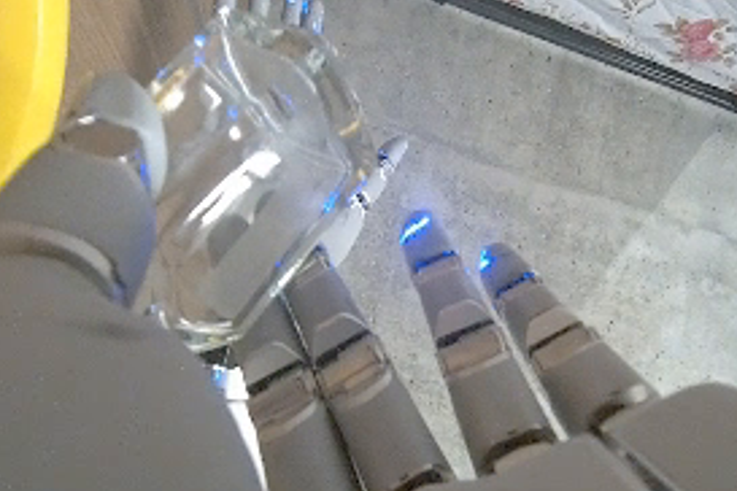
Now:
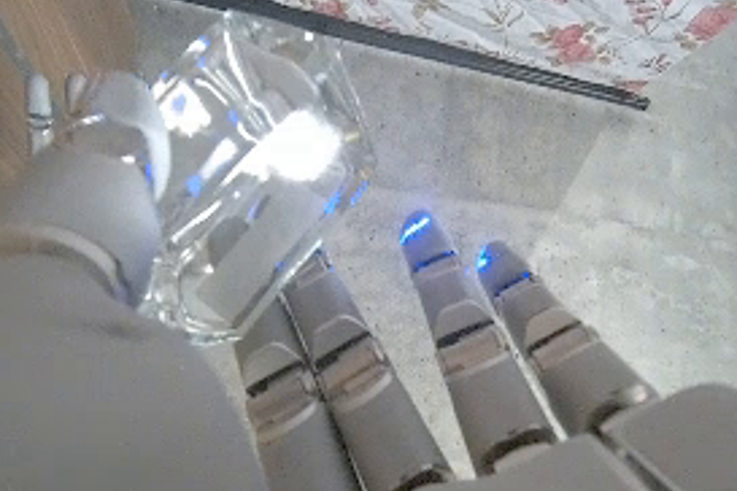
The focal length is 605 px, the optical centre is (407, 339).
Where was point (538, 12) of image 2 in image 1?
[672, 1]
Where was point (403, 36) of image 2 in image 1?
[525, 12]
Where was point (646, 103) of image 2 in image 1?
out of view
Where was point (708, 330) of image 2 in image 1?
out of view
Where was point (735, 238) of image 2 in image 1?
out of view
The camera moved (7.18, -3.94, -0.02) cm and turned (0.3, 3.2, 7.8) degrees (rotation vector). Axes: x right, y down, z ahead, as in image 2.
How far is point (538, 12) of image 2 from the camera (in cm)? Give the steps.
Same point in image 1: (672, 1)
Lens distortion: small, but non-square pixels can throw off triangulation
Estimated depth: about 83.3 cm
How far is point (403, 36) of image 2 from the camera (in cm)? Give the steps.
Same point in image 1: (525, 12)
Lens distortion: small, but non-square pixels can throw off triangulation
Estimated depth: about 91.9 cm
